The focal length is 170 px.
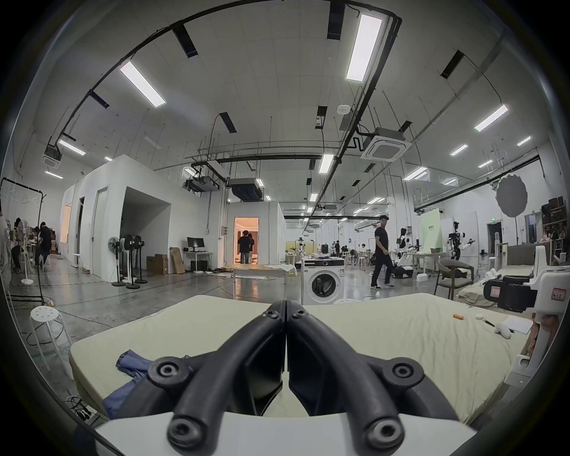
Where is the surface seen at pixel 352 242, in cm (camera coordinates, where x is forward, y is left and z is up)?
(867.4, -364.1, -78.9)

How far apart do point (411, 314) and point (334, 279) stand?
1.528 meters

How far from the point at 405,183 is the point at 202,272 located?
9.679 m

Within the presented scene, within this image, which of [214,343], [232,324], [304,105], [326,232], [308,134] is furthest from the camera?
[326,232]

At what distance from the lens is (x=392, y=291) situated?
3126mm

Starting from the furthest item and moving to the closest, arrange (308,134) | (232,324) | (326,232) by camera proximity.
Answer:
(326,232), (308,134), (232,324)

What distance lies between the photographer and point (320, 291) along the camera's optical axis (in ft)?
7.887

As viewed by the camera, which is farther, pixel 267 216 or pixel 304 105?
pixel 267 216

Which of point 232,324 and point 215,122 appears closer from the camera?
point 232,324

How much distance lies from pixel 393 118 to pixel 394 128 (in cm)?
51.0

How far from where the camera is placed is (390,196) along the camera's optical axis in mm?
6949

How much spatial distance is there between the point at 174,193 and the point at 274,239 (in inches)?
178.04

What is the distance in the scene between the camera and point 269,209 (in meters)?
7.604

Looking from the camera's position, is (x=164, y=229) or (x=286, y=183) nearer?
(x=164, y=229)

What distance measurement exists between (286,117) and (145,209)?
607.4cm

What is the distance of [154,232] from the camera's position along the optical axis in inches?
184.02

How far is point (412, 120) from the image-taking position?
4102mm

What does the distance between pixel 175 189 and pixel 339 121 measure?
20.629ft

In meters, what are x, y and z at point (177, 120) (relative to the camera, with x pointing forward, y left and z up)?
(4.505, 3.969, 3.950)

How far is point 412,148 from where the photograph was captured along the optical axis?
590.1 cm

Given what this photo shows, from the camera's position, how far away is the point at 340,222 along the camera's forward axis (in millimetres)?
8774

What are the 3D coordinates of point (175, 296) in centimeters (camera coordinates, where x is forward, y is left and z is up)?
(263.2, 213.1, -132.1)

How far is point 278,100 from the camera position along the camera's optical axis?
423.6 cm
